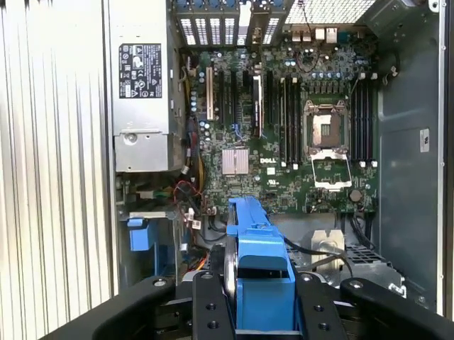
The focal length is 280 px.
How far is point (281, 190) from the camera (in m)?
0.498
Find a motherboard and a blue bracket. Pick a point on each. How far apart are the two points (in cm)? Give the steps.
Motherboard: at (286, 113), depth ≈ 48.6 cm
Blue bracket: at (265, 300), depth ≈ 10.0 cm
Difference in the image plane ≈ 17.4 cm
Depth difference = 48.6 - 10.0 = 38.6 cm
Total distance = √(difference in the image plane² + depth difference²) = √(17.4² + 38.6²) = 42.3 cm
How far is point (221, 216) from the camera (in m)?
0.506
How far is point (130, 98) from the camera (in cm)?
33.8
